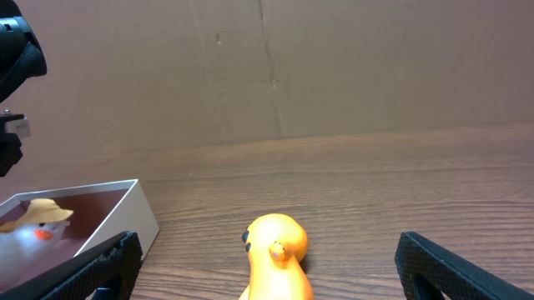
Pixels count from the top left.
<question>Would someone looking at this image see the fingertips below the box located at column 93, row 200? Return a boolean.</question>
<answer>True.</answer>
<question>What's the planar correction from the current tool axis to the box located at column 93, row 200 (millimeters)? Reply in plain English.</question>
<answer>Aligning the claw with the box located at column 93, row 200 in the gripper's frame takes 243 mm to the left and 152 mm down.</answer>
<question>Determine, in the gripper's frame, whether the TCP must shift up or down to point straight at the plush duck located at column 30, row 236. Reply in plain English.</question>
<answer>In the end effector's frame, the vertical direction toward the plush duck located at column 30, row 236 is down.</answer>
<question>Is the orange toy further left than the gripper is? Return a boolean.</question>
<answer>False</answer>
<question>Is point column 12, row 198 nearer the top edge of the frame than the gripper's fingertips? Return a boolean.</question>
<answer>True.</answer>
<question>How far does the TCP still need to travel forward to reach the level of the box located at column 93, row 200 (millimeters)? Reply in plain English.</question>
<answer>Moving straight along its axis, the tool tip reaches the level of the box after 241 mm.</answer>
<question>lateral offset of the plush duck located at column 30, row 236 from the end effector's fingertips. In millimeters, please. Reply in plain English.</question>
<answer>The left/right displacement of the plush duck located at column 30, row 236 relative to the tool tip is 285 mm to the left.</answer>
